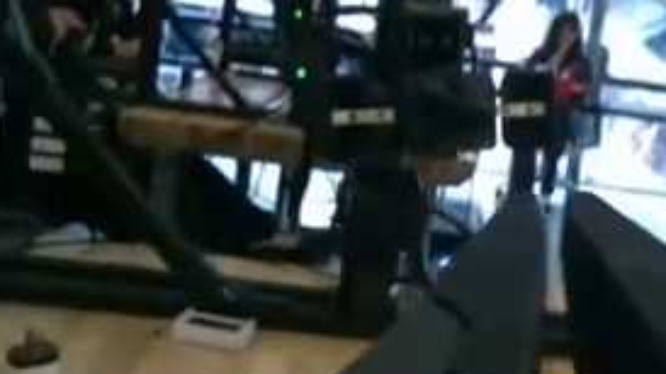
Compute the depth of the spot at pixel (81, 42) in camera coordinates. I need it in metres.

Roughly 1.943 metres from the viewpoint.

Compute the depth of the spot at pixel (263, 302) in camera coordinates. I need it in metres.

Roughly 0.771 metres from the viewpoint.

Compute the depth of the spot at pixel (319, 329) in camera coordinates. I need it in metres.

Roughly 0.763 metres from the viewpoint.

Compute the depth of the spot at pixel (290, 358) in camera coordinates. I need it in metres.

Roughly 0.709 metres from the viewpoint.

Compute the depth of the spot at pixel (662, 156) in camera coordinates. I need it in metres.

Roughly 4.129 metres from the viewpoint.

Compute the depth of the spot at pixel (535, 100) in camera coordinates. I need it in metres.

Roughly 0.602 metres from the viewpoint.

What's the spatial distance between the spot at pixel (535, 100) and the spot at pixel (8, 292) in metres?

approx 0.490 metres

